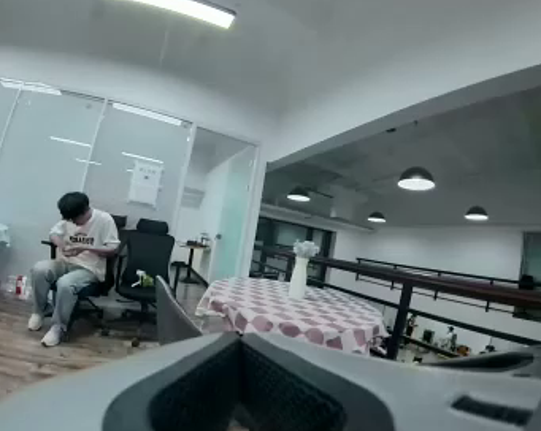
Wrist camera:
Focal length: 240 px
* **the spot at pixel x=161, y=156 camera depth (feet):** 8.5
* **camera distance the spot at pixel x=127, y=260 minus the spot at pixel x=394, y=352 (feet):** 2.4
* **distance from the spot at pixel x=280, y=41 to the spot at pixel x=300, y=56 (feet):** 1.2
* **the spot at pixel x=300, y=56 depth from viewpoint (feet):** 9.6
